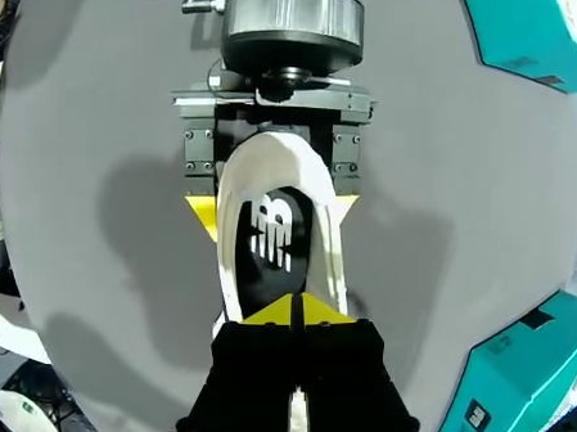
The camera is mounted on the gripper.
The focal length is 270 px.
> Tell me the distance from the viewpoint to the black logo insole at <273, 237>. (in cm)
around 19.6 cm
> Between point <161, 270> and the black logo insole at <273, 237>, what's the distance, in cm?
around 11.9 cm
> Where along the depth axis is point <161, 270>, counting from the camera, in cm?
around 23.2 cm
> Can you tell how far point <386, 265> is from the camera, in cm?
around 25.8 cm
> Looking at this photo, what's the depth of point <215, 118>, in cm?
around 16.7 cm
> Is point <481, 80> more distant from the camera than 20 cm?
yes
